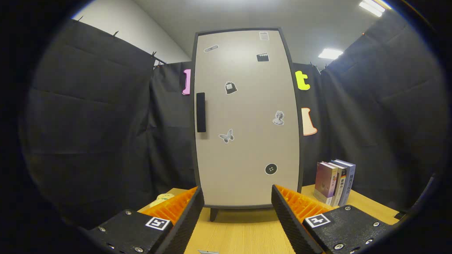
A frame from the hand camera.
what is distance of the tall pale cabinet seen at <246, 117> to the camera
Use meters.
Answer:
approximately 0.470 meters
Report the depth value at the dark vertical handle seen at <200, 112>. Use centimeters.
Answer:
approximately 44.0 centimeters
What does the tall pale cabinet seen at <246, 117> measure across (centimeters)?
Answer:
approximately 35.8 centimeters
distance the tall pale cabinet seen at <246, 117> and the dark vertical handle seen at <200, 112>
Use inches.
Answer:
approximately 5.7 inches
